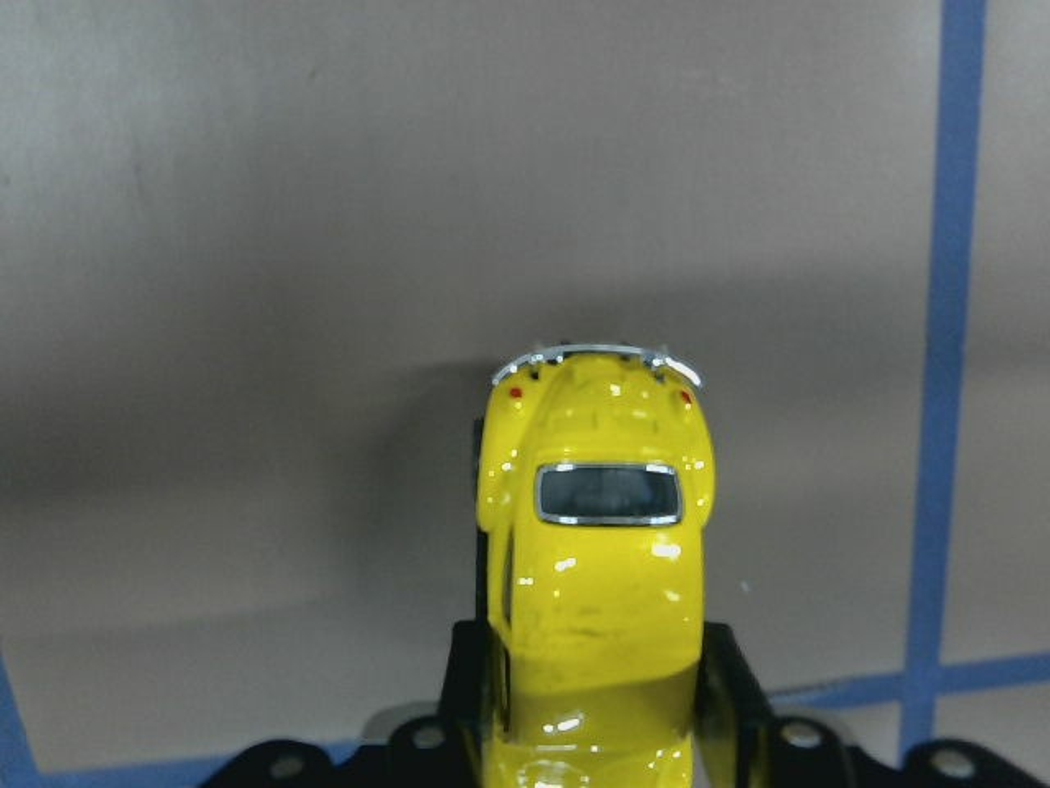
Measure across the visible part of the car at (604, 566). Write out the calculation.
True size ≈ 3.9 cm
Edges: (486, 566), (703, 566)
Size in the image = 703 - 486 = 217 px
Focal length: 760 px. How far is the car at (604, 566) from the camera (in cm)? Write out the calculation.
Distance = focal length × true size / size in the image = 760 × 3.9 / 217 = 13.7 cm
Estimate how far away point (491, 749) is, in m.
0.132
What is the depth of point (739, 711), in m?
0.118
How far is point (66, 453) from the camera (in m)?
0.178
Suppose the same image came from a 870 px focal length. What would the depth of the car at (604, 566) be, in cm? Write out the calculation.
Distance = focal length × true size / size in the image = 870 × 3.9 / 217 = 15.6 cm
